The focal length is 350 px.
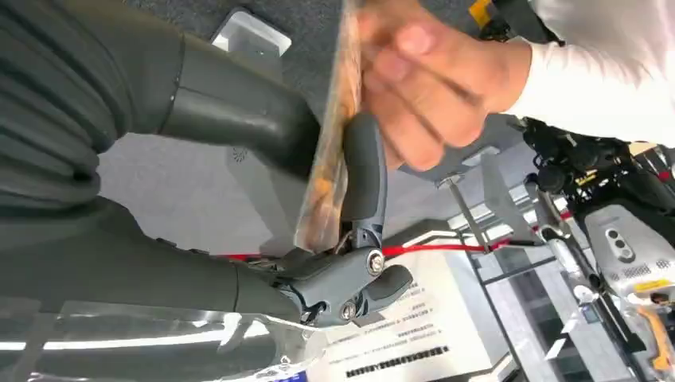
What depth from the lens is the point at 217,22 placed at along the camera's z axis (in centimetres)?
119.0

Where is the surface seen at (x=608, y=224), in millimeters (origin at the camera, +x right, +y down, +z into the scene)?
(913, 103, 1150)

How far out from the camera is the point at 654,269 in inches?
40.97

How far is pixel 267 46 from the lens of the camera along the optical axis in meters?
1.268

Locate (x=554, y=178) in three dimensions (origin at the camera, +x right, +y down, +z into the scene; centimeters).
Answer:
(81.5, -5.6, 128.9)

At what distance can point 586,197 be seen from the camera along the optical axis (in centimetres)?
126.1

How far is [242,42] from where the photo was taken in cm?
119.7

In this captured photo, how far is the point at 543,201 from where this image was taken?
1.389m

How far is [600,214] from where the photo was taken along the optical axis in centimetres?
117.0

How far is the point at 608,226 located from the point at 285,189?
108.2 cm

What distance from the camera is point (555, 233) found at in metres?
1.338

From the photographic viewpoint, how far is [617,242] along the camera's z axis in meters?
1.123

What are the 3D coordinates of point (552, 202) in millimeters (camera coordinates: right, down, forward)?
(861, 36, 1371)
